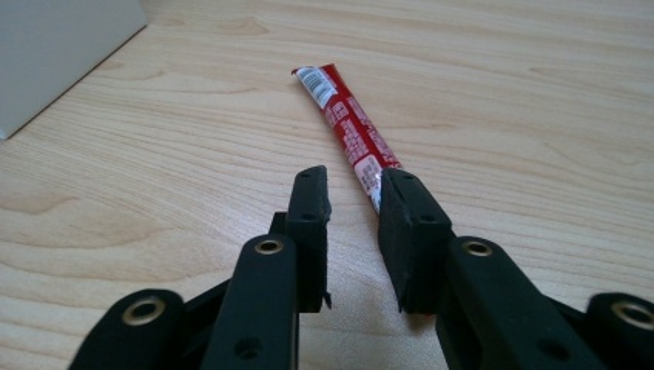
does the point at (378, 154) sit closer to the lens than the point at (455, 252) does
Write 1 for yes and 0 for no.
0
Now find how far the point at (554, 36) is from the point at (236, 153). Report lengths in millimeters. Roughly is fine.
222 millimeters
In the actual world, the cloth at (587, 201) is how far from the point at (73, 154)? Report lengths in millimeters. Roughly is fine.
cloth not found
